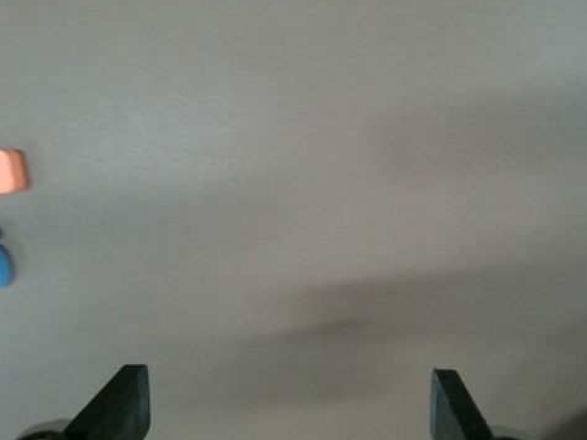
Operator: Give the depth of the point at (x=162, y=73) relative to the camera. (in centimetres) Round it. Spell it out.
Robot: Twenty-two centimetres.
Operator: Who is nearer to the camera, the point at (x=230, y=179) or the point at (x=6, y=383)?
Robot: The point at (x=230, y=179).
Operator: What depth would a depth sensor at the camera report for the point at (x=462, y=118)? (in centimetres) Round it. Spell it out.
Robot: Nineteen centimetres.
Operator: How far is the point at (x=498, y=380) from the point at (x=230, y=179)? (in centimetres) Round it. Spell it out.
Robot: Fifteen centimetres.
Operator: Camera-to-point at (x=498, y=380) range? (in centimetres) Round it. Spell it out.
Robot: Twenty-one centimetres.
